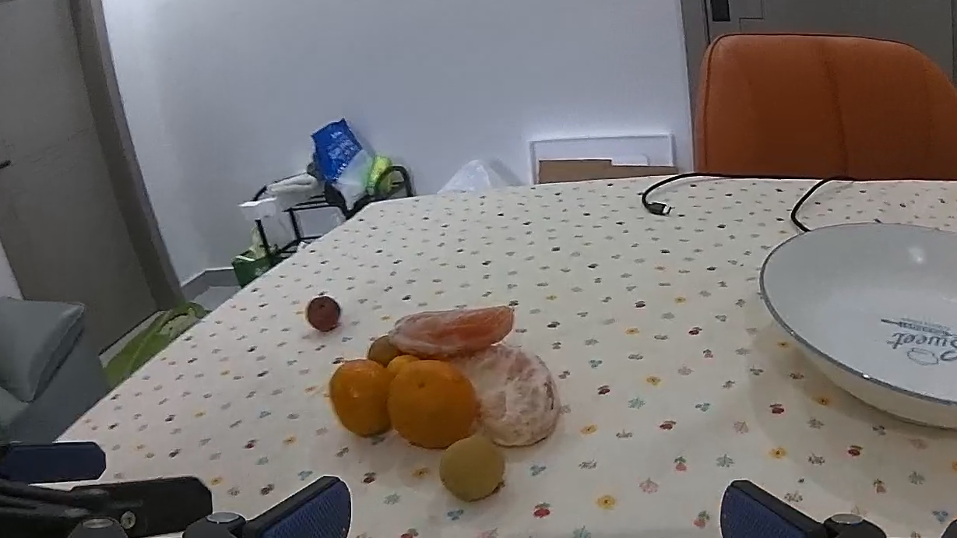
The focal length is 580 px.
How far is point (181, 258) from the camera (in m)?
2.543
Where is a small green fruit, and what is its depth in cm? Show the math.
Position in the image: (472, 469)
Opposite edges: (443, 485), (502, 452)
Size in pixels = √((502 − 443)² + (485 − 452)²) = 68 px
Real size ≈ 2.9 cm
Depth = focal length × real size / size in pixels = 580 × 2.9 / 68 = 24.7 cm
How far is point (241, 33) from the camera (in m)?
1.882
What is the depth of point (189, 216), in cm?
246.3
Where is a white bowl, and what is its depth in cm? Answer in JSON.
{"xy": [930, 328], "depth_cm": 28.8}
